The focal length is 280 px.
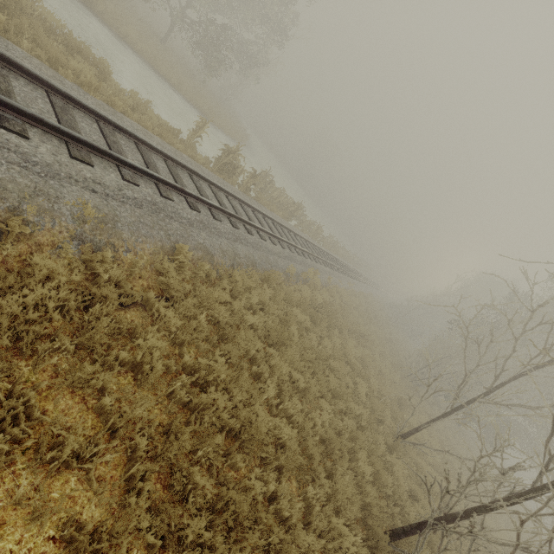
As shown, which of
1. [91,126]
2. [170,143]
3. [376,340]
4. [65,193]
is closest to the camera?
[65,193]

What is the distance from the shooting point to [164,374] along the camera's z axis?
15.1 feet

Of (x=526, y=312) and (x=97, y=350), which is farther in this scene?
(x=526, y=312)

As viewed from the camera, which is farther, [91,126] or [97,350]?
[91,126]

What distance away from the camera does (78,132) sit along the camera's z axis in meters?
5.52

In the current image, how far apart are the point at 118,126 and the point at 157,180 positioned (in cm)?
164

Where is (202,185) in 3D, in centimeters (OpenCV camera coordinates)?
(-256, -316, 958)

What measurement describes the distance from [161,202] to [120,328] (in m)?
3.42

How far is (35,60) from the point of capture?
6312 mm

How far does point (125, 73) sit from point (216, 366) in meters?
15.5

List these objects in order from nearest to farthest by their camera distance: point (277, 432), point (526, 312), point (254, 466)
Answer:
point (254, 466) → point (277, 432) → point (526, 312)

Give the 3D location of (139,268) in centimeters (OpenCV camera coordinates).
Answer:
(-267, -16, 539)

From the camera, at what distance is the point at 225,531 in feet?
12.6

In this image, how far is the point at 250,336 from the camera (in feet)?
21.6

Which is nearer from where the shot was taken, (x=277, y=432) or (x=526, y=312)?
(x=277, y=432)

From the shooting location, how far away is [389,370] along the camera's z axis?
16281 millimetres

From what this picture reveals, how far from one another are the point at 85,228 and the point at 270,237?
8.21m

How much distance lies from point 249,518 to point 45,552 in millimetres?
2193

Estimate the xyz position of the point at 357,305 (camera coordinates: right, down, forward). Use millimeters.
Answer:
(6191, 2152, 21188)

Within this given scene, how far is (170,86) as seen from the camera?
19.1 meters

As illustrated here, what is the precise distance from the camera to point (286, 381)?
7.23 m
